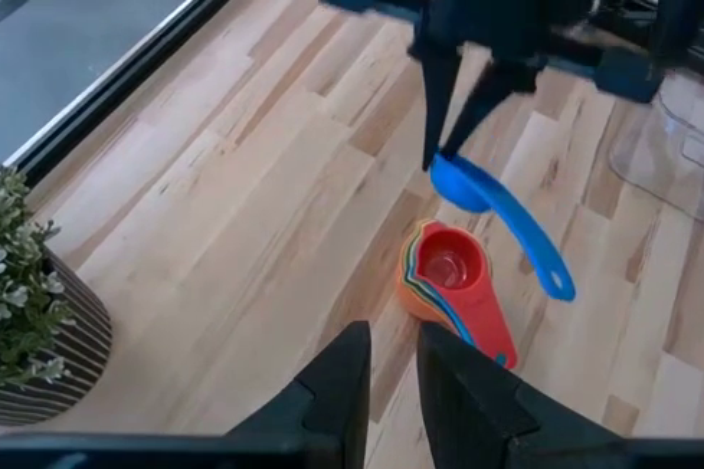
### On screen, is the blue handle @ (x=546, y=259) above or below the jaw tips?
In the shot, the blue handle @ (x=546, y=259) is above the jaw tips.

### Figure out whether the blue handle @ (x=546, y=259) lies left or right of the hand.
Looks like right.

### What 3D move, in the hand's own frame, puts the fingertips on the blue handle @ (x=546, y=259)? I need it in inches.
The fingertips will meet the blue handle @ (x=546, y=259) after a gripper-frame move of 3.6 inches to the right, 1.1 inches down and 5.5 inches forward.

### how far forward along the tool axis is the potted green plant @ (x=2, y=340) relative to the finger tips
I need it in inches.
Approx. 5.0 inches.

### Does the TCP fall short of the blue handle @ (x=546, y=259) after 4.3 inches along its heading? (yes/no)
Yes.

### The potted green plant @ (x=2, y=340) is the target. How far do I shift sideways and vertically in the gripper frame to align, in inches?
The sideways and vertical offset from the gripper's axis to the potted green plant @ (x=2, y=340) is 8.1 inches to the left and 2.8 inches down.

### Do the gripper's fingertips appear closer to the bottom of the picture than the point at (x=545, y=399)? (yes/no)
No.

